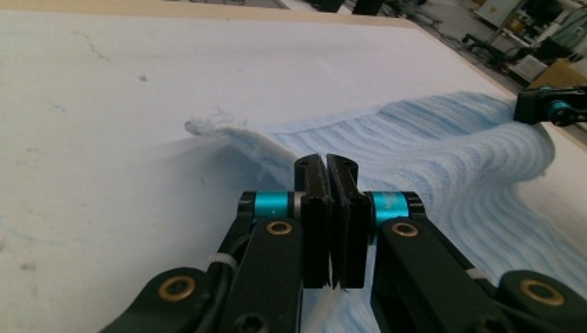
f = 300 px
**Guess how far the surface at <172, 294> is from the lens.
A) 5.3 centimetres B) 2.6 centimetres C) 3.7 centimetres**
A)

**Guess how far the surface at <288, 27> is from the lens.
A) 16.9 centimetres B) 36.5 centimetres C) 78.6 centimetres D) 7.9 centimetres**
B)

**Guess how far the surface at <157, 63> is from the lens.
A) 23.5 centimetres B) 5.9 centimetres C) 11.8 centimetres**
A)

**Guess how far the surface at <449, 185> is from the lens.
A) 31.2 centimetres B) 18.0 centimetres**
B)

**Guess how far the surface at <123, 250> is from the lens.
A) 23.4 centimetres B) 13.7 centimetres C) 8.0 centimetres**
B)

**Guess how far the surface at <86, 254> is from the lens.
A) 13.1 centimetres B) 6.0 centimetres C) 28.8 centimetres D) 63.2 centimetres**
A)

